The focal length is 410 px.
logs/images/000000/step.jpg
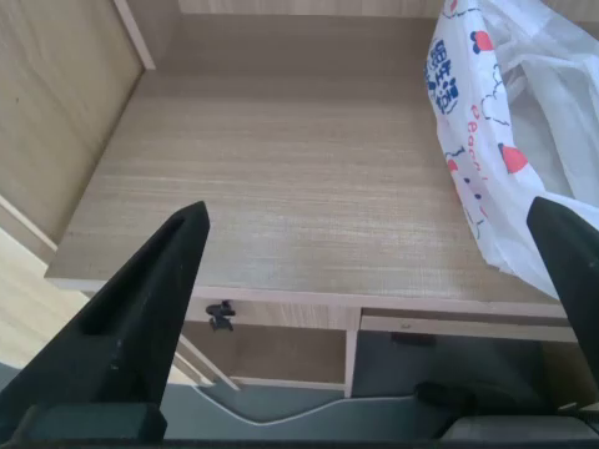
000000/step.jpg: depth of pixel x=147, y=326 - 3.6 inches
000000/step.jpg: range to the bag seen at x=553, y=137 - 16.4 inches
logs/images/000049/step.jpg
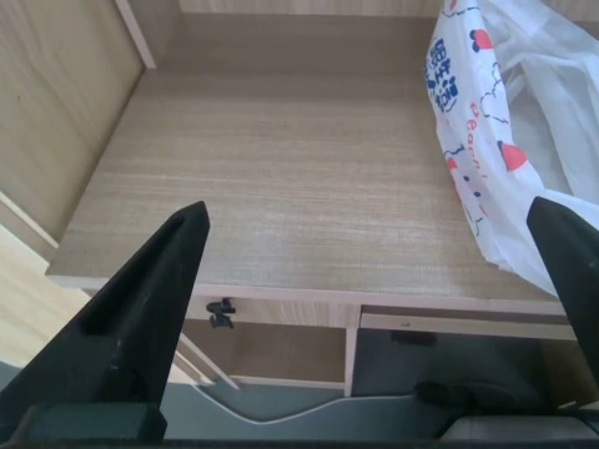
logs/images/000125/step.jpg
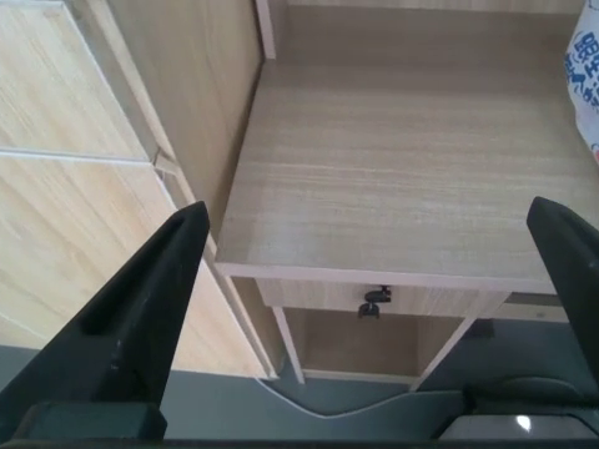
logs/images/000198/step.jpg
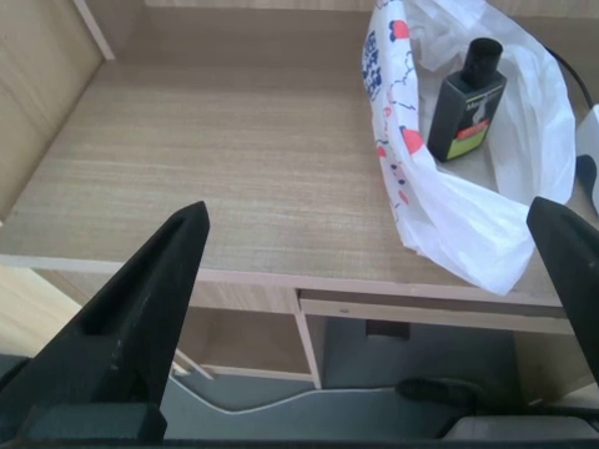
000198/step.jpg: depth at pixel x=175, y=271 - 4.2 inches
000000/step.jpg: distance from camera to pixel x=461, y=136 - 14.3 inches
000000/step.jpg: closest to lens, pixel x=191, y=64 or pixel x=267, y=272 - pixel x=267, y=272
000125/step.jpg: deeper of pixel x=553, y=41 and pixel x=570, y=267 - pixel x=553, y=41
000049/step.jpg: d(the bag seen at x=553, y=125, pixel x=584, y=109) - 1.3 inches
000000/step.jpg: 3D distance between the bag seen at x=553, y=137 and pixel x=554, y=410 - 27.6 inches
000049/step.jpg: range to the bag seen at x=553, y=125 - 16.4 inches
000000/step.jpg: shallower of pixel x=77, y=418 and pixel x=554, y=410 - pixel x=77, y=418
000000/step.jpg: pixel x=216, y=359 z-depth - 29.8 inches
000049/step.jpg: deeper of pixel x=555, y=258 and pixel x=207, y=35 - pixel x=207, y=35
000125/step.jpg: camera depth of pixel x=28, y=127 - 11.5 inches
